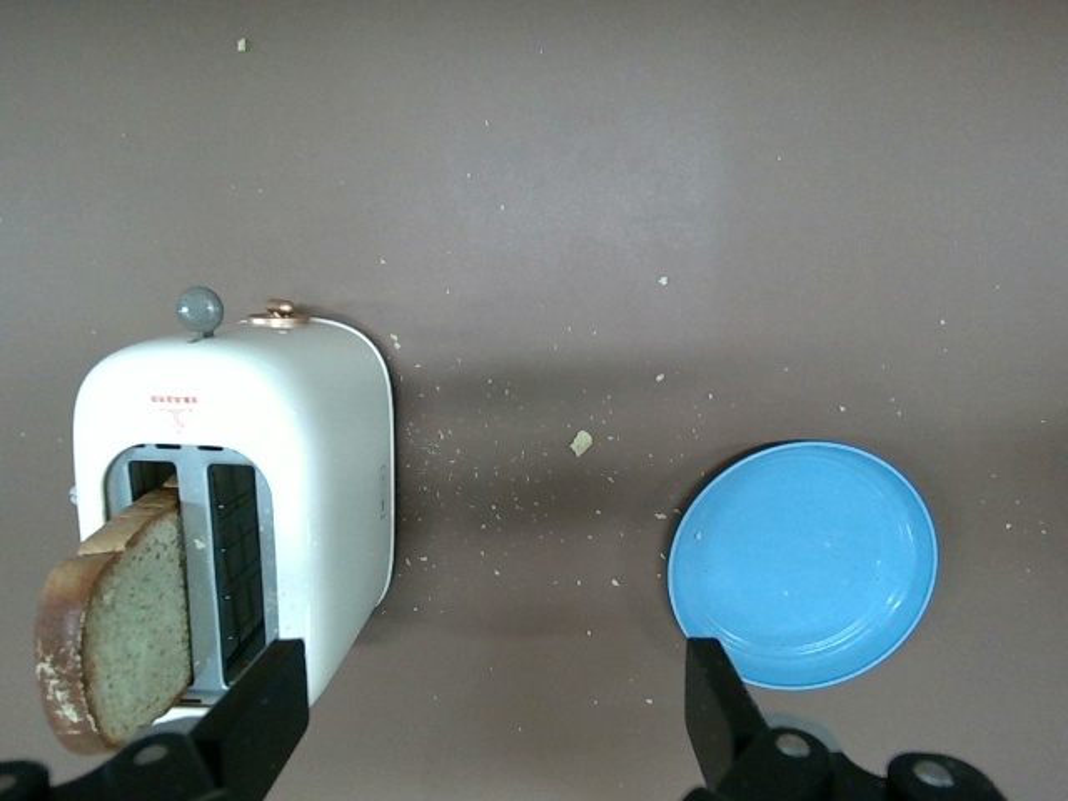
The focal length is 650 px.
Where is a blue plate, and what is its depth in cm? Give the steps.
Position in the image: (803, 563)
Edge pixels: (706, 488), (904, 639)
Size in pixels = √((904 − 706)² + (639 − 488)²) = 249 px
Physical size ≈ 19.3 cm
Depth = focal length × physical size ÷ size in pixels = 650 × 19.3 ÷ 249 = 50.4 cm
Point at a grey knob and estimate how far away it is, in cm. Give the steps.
Position in the image: (197, 307)
Edge pixels: (183, 293), (216, 326)
Size in pixels = √((216 − 183)² + (326 − 293)²) = 47 px
Physical size ≈ 2.3 cm
Depth = focal length × physical size ÷ size in pixels = 650 × 2.3 ÷ 47 = 31.8 cm
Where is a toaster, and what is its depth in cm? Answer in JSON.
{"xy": [264, 409], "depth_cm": 32.1}
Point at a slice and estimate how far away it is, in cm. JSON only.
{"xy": [112, 616], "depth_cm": 28.9}
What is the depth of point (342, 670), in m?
0.530
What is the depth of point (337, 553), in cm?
36.3
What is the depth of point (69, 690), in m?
0.271
